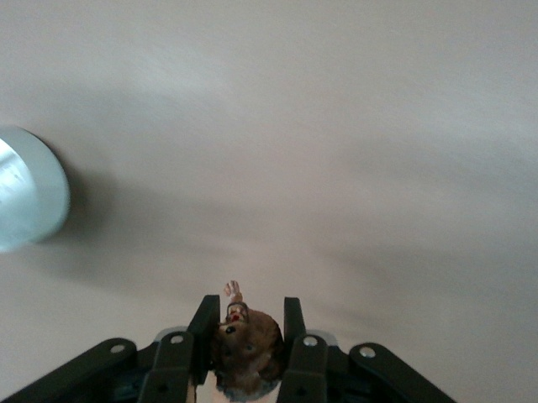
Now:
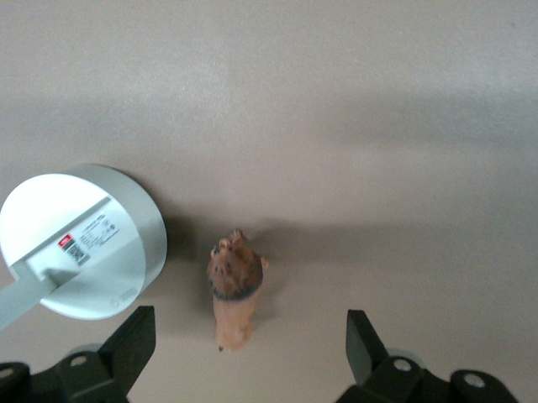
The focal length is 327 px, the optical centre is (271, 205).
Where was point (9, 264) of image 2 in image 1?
out of view
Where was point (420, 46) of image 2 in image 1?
[262, 75]
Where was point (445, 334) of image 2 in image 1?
[276, 313]
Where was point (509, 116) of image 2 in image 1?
[326, 140]
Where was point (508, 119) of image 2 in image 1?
[324, 142]
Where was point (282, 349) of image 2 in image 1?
[148, 306]
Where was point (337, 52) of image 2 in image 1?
[202, 70]
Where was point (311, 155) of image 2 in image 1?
[179, 147]
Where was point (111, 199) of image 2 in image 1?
[16, 155]
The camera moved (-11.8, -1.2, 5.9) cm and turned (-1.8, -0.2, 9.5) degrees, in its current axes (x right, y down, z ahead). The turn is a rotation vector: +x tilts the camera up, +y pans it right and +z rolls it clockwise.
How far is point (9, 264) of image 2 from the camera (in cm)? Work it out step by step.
Same point in image 1: out of view, so can't triangulate
Depth ≈ 25.2 cm
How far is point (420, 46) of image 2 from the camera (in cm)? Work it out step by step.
Same point in image 1: (262, 75)
Lens distortion: small
Corrected for the turn = (262, 75) rotated by (1.8, 0.2, -9.5) degrees = (241, 66)
Parallax in x = 241 - 420 = -179 px
Pixels from centre = 241 - 271 = -30 px
Depth = (focal length · move right - pixels from centre · move ahead) / parallax = (327 · (-11.8) - (-30) · 5.9) / (-179) = (-3858.6 - (-177)) / (-179) = -3681.6 / (-179) = 20.6 cm
